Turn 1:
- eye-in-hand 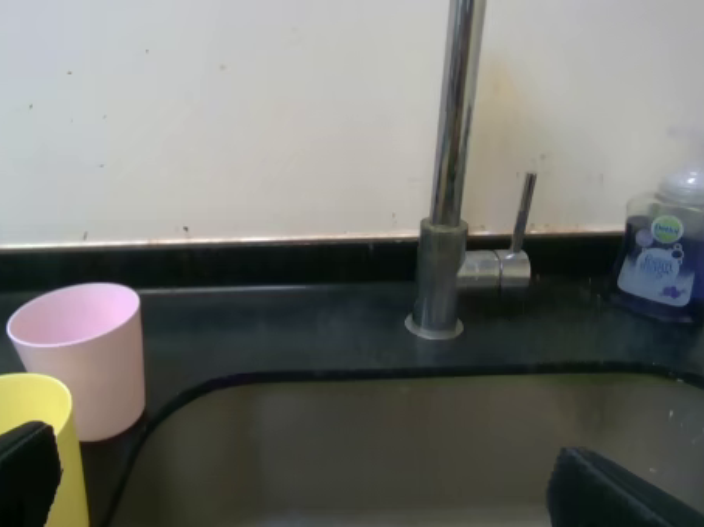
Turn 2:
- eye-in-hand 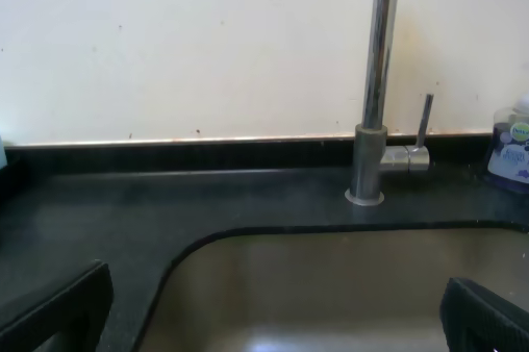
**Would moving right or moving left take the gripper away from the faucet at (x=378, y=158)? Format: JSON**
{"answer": "left"}

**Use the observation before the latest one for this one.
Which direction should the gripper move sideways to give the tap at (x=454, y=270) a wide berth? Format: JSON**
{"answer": "left"}

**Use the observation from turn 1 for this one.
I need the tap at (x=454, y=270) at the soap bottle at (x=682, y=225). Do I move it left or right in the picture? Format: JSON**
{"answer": "right"}

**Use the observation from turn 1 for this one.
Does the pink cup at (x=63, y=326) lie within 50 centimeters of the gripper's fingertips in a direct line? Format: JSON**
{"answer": true}

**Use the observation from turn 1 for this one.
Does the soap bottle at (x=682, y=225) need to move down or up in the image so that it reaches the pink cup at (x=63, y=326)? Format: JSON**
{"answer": "down"}

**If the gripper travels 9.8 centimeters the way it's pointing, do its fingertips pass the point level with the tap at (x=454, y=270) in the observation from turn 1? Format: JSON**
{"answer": false}

